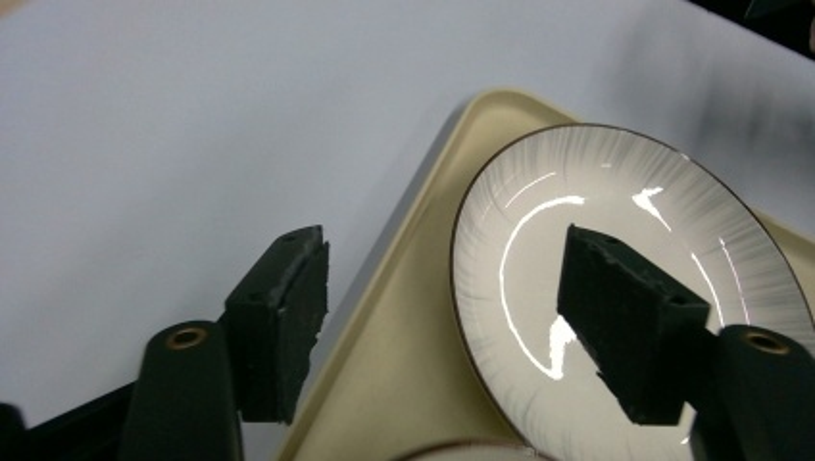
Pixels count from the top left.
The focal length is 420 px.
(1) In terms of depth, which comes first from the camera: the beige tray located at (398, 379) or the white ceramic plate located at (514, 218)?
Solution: beige tray
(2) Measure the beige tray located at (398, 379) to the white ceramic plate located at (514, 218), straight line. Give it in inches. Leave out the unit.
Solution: 4.1
